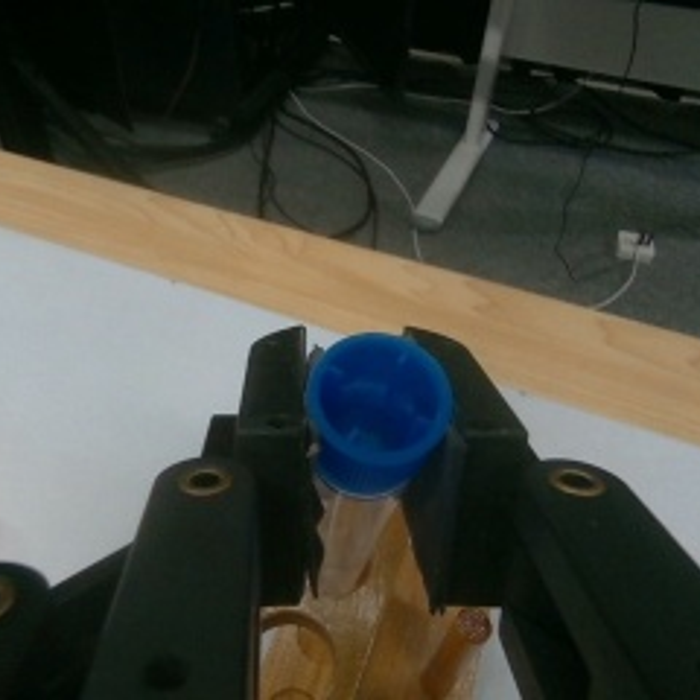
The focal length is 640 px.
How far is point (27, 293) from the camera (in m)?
0.37
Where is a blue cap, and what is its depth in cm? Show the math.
Location: (380, 401)
Opposite edges: (379, 333), (379, 494)
Size in the image = 494 - 333 = 161 px
True size ~ 2.2 cm
Distance from the camera = focal length * true size / size in the image = 640 * 2.2 / 161 = 8.7 cm
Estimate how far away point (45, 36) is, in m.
1.39
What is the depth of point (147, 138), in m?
1.57
